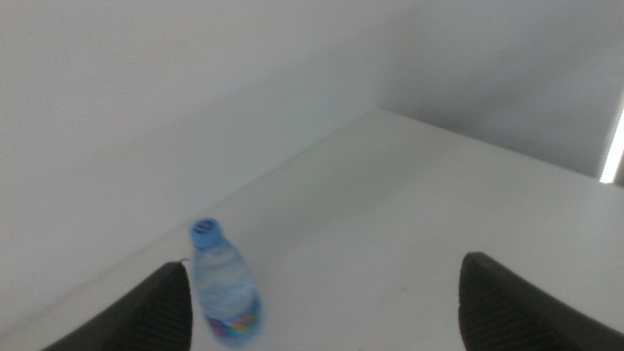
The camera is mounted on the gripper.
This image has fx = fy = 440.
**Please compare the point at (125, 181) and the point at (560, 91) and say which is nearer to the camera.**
The point at (125, 181), by the look of it.

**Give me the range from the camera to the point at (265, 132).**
Depth: 29.5 inches.

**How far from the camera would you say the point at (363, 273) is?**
That's 22.8 inches.

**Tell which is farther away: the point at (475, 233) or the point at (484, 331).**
The point at (475, 233) is further away.

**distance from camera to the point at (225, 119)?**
That's 26.9 inches.

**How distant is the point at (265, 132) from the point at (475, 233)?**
The distance is about 14.6 inches.

